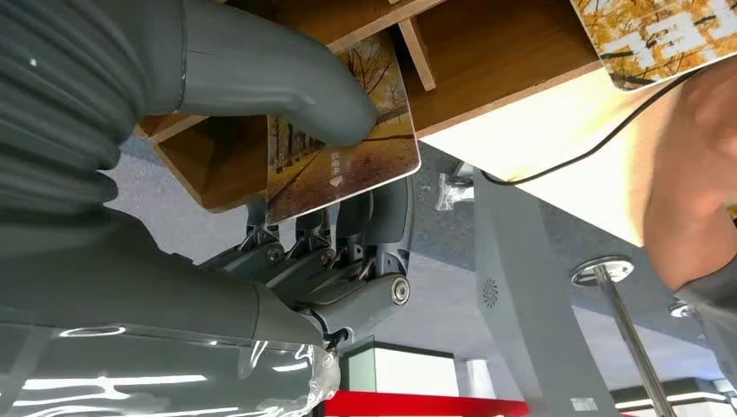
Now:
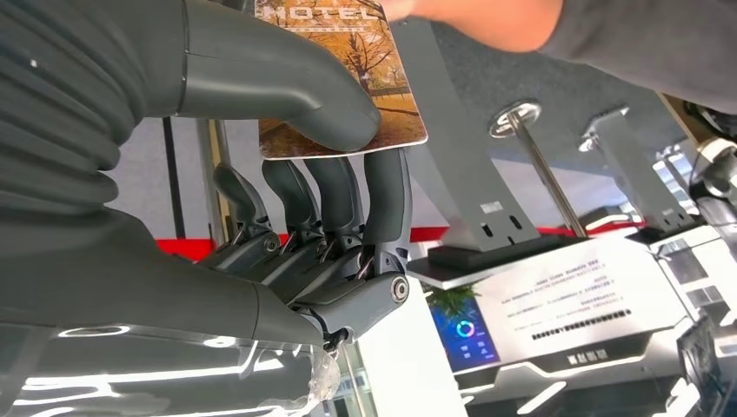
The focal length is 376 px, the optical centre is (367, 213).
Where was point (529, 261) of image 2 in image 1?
out of view
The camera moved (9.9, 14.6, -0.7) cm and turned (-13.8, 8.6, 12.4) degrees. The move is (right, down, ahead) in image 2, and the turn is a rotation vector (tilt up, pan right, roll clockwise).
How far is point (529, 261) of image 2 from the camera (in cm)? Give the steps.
In image 1: out of view, so can't triangulate
Depth ≈ 98.8 cm
